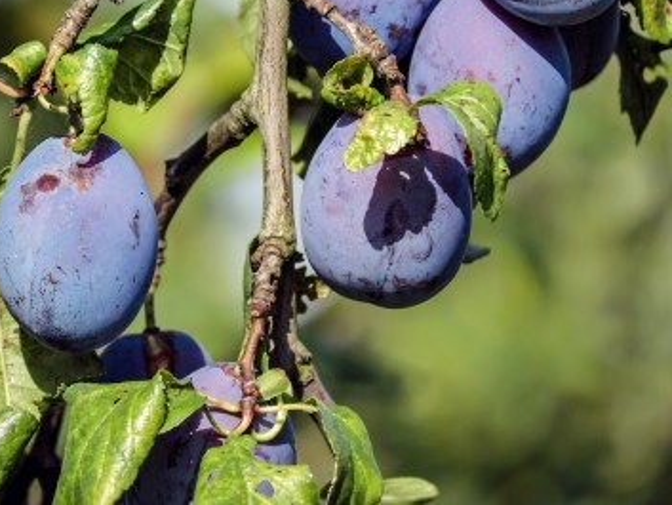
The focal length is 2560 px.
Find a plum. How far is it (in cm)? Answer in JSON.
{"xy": [75, 242], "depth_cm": 52.2}
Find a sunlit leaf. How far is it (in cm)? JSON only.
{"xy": [478, 138], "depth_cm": 52.5}
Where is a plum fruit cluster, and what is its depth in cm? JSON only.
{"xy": [452, 40], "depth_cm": 57.2}
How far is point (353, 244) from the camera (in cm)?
53.8
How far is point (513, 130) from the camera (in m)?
0.573
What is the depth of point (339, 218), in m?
0.539
